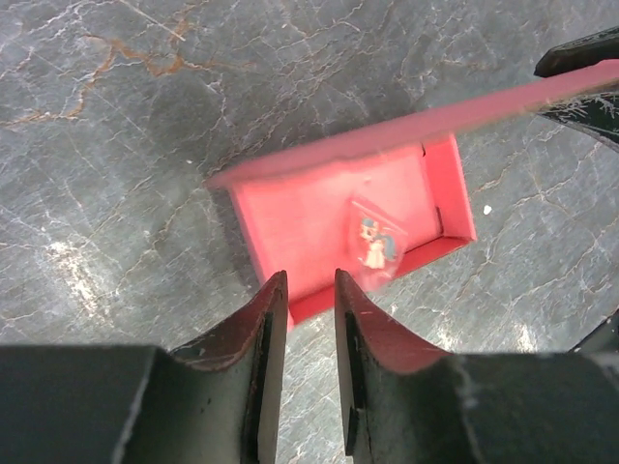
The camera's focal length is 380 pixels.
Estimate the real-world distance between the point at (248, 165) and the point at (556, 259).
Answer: Around 25.4 centimetres
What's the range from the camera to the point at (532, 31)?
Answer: Around 26.6 centimetres
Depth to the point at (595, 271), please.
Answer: Around 31.9 centimetres
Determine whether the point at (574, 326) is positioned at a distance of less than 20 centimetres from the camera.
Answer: Nope
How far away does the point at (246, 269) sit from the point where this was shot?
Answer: Around 20.0 centimetres
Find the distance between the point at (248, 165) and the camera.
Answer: Around 19.4 centimetres
